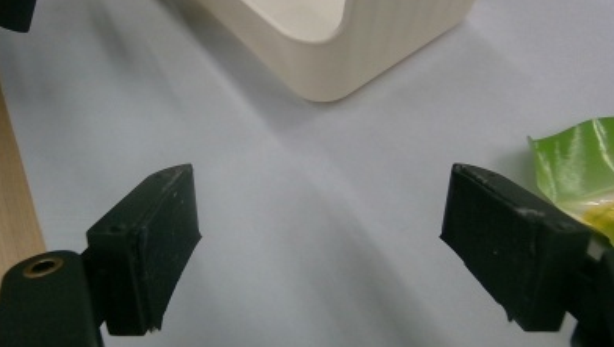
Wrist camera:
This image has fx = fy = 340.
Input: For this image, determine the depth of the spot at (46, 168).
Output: 18.0 centimeters
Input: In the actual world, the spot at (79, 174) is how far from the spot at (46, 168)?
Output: 2.1 centimeters
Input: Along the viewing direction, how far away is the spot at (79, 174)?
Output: 17.6 centimeters
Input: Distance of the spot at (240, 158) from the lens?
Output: 17.5 centimeters
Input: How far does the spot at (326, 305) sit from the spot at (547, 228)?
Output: 9.1 centimeters
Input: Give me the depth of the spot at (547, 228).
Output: 6.3 centimeters
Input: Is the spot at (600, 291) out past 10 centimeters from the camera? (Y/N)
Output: N
